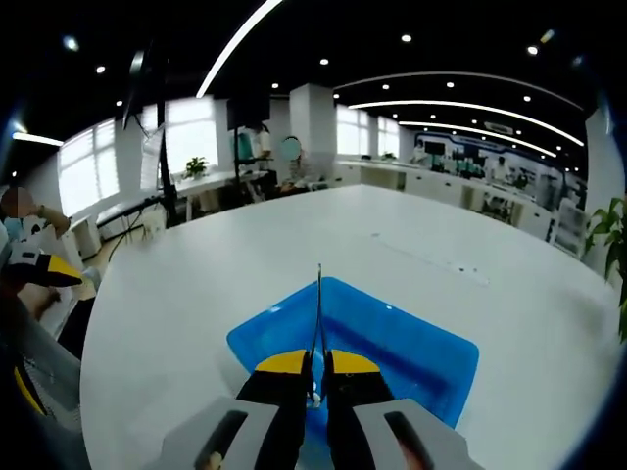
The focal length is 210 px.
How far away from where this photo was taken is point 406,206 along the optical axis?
0.67 meters

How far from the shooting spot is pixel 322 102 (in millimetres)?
3467

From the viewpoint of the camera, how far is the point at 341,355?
0.307 feet

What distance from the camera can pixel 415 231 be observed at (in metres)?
0.46

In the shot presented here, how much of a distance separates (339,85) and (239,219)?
4.54m

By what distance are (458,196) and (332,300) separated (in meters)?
2.43

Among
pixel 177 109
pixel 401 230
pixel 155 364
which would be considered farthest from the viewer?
pixel 177 109

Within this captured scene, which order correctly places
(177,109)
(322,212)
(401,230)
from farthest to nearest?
(177,109) > (322,212) > (401,230)

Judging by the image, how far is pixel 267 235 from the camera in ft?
1.48

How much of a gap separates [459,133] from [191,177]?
6168mm

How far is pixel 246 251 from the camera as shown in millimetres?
386

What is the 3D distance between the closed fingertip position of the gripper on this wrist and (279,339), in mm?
69

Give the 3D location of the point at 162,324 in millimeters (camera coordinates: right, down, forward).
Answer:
(-200, 95, 204)

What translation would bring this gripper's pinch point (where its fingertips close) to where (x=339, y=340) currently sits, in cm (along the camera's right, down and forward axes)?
(2.0, 2.8, 7.1)

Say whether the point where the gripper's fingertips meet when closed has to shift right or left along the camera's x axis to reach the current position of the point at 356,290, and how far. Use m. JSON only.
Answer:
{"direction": "right", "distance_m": 0.034}

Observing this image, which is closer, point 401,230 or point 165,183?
point 401,230

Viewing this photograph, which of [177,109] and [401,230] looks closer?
[401,230]

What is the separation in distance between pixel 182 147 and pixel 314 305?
14.783 feet

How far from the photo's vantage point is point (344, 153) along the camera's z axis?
4.96 meters

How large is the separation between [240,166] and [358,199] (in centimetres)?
180.6

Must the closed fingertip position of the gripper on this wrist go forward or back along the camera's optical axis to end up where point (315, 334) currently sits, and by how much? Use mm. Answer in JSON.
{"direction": "forward", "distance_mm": 68}

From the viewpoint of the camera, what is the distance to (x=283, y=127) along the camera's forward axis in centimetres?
416.0

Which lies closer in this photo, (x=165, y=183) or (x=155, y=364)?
(x=155, y=364)

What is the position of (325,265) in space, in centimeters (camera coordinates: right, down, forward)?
(1.6, 2.3, 33.2)

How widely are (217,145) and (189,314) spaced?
14.777 feet

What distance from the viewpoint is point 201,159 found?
8.599 feet

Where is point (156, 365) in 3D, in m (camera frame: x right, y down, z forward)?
(-0.172, 0.123, 0.148)
